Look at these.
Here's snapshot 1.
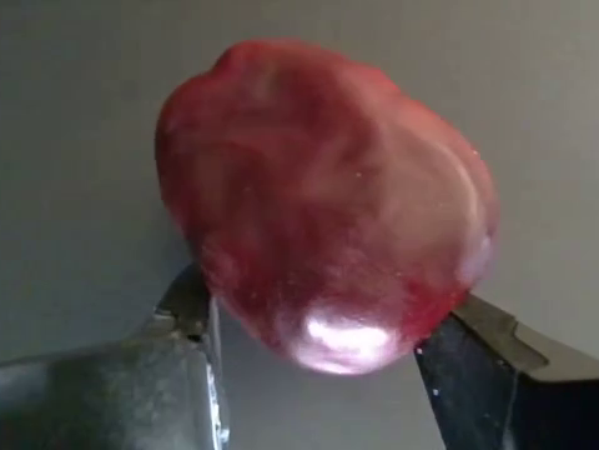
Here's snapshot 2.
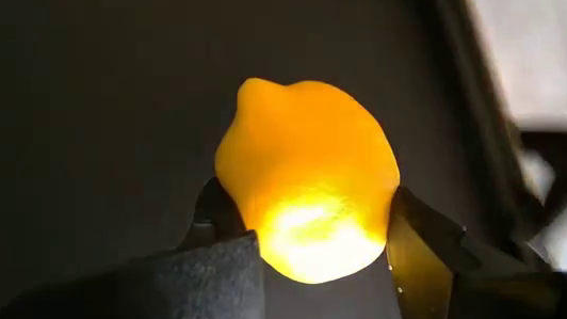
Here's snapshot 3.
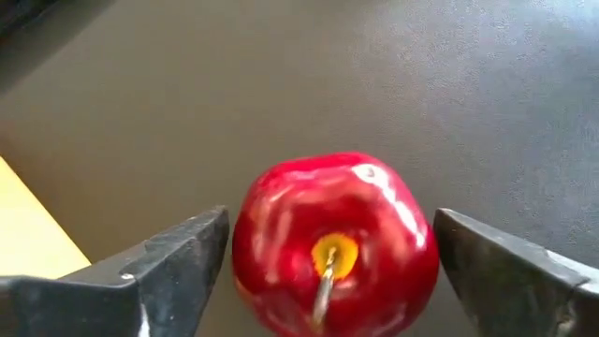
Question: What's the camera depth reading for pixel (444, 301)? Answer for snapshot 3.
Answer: ~0.159 m.

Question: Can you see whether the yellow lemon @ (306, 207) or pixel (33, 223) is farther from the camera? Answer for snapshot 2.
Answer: Pixel (33, 223).

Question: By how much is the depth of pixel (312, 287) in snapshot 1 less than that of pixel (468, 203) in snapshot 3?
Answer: 0.090 m.

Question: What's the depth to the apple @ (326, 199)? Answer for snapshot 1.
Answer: ~0.075 m.

